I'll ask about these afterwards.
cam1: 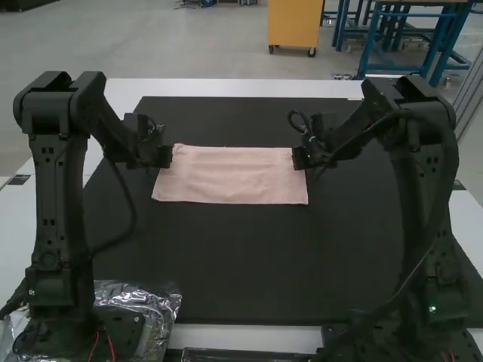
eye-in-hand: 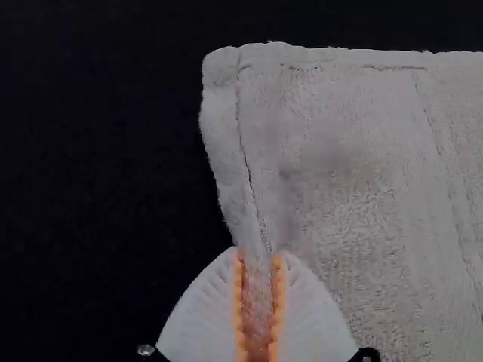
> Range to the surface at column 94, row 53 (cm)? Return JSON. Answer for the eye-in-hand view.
{"result_cm": 15.3}
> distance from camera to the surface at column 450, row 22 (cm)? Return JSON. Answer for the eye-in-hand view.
{"result_cm": 17.4}
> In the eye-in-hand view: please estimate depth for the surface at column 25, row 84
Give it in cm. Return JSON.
{"result_cm": 14.6}
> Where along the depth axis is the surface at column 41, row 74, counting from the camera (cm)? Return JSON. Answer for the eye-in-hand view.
{"result_cm": 14.8}
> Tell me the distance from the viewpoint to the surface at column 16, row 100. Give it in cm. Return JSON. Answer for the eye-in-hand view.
{"result_cm": 14.3}
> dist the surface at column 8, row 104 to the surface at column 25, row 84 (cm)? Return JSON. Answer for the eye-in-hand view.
{"result_cm": 1.2}
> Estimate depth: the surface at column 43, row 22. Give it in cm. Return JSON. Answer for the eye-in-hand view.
{"result_cm": 16.0}
